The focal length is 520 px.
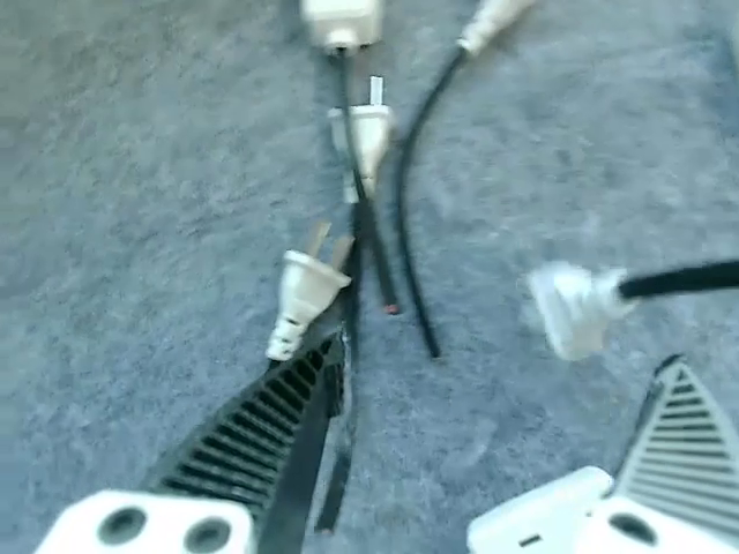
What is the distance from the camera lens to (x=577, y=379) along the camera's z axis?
7.45 inches

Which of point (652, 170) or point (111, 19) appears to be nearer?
point (652, 170)

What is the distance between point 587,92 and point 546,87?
0.056ft

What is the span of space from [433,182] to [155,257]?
13.1cm

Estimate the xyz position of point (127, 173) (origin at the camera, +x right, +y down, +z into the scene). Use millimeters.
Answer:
(-117, -52, 256)

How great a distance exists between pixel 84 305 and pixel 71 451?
6.4 centimetres

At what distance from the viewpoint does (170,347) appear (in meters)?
0.224

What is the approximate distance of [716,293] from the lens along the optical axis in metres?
0.190

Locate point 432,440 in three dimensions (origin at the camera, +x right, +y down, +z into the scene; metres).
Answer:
(0.024, 0.059, 0.192)

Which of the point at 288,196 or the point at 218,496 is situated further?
the point at 288,196

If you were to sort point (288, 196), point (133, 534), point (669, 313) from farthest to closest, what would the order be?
1. point (288, 196)
2. point (669, 313)
3. point (133, 534)

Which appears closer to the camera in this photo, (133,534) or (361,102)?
(133,534)

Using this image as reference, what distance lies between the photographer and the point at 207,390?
21.5cm

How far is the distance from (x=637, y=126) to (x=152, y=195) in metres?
0.218

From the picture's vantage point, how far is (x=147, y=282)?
237 millimetres

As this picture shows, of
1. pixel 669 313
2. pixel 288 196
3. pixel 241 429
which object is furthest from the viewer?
pixel 288 196

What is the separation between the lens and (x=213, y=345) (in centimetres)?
22.1

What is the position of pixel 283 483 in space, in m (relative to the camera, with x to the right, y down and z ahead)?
(-0.014, 0.035, 0.091)

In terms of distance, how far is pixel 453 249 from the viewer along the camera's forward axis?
0.215 m

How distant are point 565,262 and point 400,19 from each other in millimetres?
141

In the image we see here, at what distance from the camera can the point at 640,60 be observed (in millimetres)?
227

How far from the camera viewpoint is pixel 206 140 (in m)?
0.254

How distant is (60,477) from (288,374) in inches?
6.36
